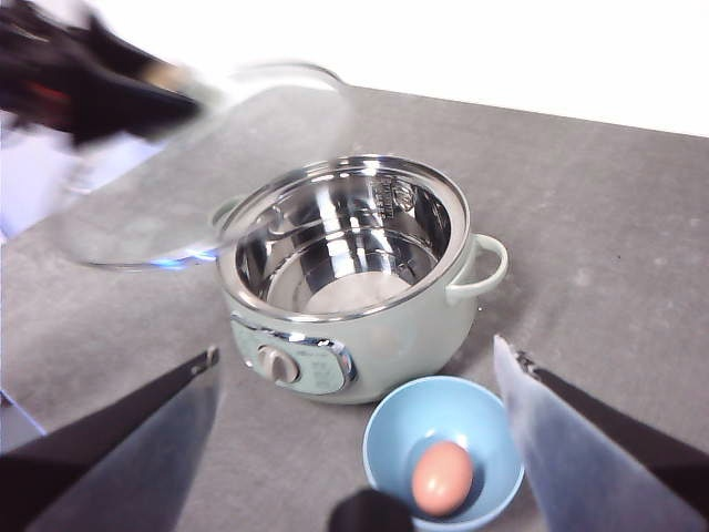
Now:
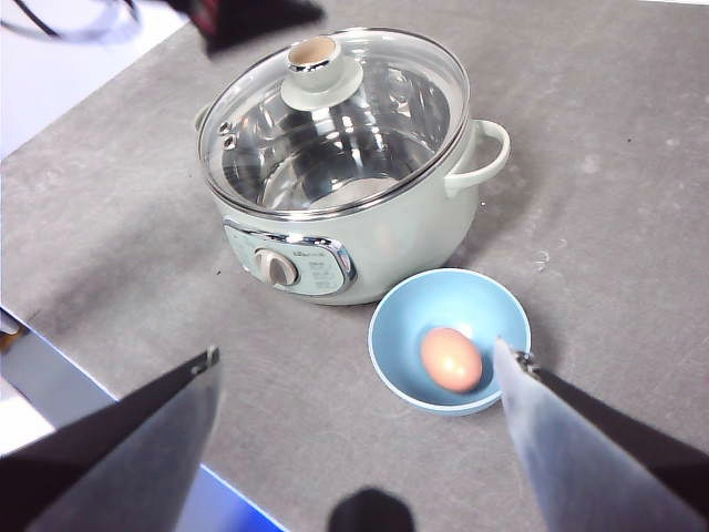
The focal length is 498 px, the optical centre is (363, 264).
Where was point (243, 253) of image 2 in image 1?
[246, 348]
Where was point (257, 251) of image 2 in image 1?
[261, 347]
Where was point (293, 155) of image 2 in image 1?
[300, 251]
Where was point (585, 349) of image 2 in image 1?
hidden
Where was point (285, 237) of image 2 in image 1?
[289, 336]
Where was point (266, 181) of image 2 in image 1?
[272, 276]
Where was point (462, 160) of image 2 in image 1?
[463, 271]
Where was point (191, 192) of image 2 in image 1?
[196, 280]
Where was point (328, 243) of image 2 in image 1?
[331, 344]
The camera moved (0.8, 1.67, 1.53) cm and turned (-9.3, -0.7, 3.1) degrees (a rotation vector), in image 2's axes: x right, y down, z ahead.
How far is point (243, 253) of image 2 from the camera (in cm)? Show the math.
Match in image 1: (246, 348)
Lens distortion: small
Without the rotation = (246, 348) rotated by (9.3, 0.7, -3.1) degrees = (257, 272)
Parallax in y = 272 - 253 = 19 px
Pixels from centre = 272 - 264 = 8 px
Depth = (focal length × move down - pixels from centre × move ahead) / parallax = (498 × 1.67 - 8 × 1.53) / 19 = (831.66 - 12.24) / 19 = 819.42 / 19 = 43.1 cm
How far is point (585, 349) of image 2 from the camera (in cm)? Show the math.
Match in image 1: hidden, so can't triangulate
Depth by eye ≈ 40.2 cm
